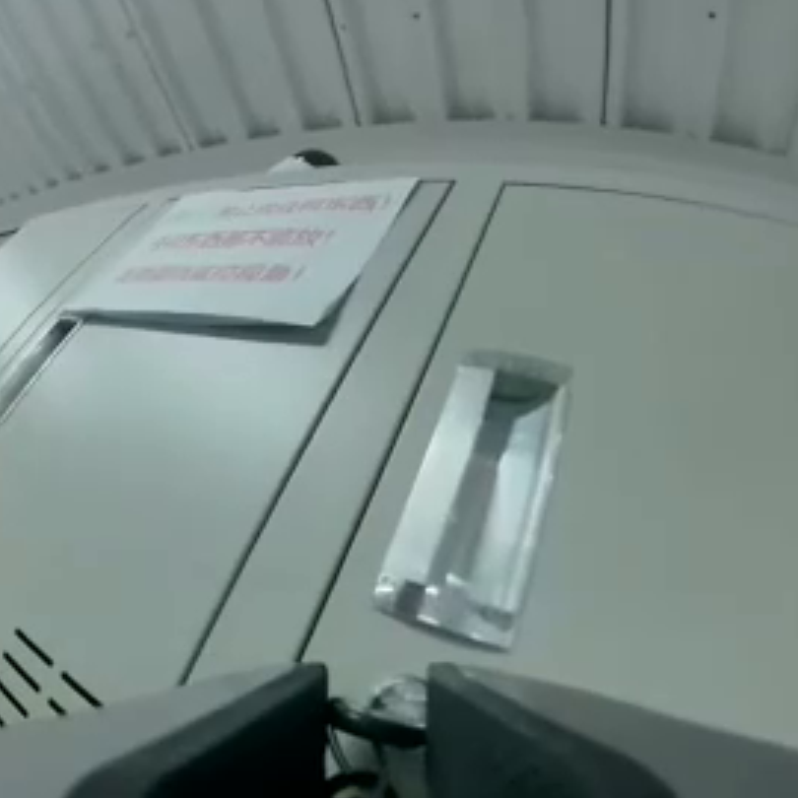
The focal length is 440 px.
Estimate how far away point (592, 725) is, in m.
0.062
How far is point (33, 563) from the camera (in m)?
0.161
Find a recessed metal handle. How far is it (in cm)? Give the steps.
Position in the image: (459, 563)
Opposite edges: (418, 477), (543, 511)
Apparent span = sqrt((543 - 418)^2 + (511 - 477)^2) = 130 px
Real span: about 4.1 cm
Depth = focal length * real span / apparent span = 440 * 4.1 / 130 = 13.9 cm
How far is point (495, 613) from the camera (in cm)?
11.7
